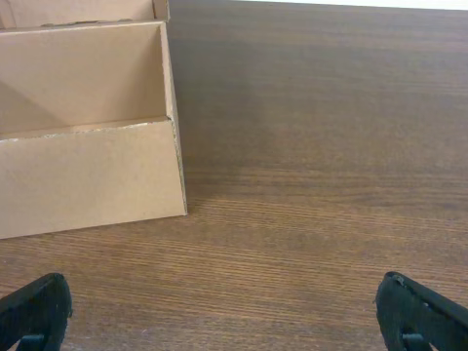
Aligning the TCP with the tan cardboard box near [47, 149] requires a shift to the left.
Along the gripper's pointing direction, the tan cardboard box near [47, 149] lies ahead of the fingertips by 10.4 centimeters.
